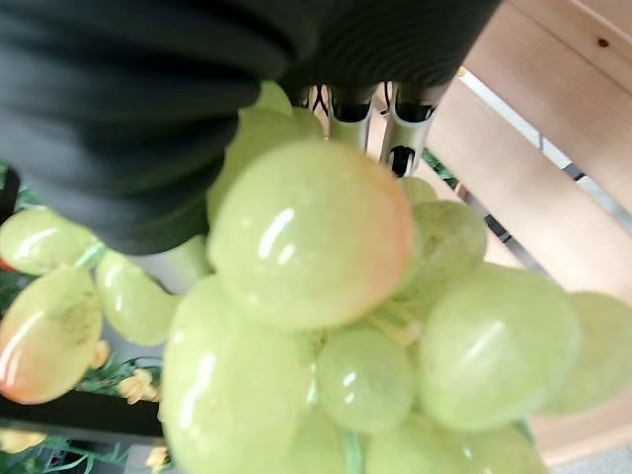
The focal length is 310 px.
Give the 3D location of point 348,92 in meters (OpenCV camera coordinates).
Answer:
(0.017, -0.058, 0.114)

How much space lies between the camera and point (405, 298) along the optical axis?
0.082 meters

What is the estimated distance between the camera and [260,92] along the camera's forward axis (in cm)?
6.0

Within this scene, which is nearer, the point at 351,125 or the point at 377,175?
the point at 377,175

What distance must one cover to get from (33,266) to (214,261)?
0.246ft

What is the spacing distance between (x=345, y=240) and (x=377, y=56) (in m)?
0.049

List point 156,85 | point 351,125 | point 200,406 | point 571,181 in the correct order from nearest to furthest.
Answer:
point 156,85 < point 200,406 < point 351,125 < point 571,181

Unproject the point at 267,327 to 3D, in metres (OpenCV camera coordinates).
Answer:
(-0.008, 0.017, 0.072)

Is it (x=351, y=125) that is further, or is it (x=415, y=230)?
(x=351, y=125)

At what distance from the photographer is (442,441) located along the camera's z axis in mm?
75

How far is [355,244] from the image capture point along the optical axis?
6.2 cm

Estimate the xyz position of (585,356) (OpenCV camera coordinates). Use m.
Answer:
(0.059, 0.022, 0.065)

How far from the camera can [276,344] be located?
73 millimetres

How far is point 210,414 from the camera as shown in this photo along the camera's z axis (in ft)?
0.218

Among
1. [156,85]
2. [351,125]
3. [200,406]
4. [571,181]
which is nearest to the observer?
[156,85]

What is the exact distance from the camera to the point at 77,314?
0.101m

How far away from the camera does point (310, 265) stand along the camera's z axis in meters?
0.061

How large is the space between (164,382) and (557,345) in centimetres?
8.4

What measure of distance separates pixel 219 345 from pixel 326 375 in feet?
0.088

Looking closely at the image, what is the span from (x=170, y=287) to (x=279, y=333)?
0.103ft

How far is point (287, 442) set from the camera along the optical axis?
2.95 inches

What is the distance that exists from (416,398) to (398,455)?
1.4 cm
